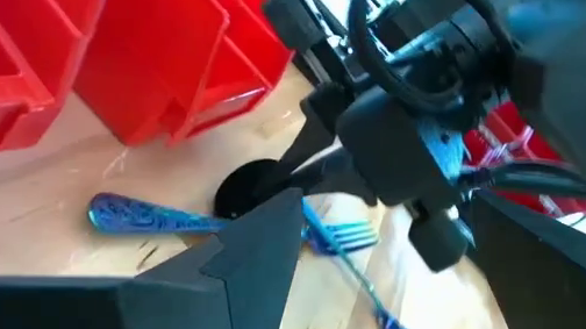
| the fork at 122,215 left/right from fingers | Left 4.4 in. |
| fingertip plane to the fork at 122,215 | 2.1 in. |
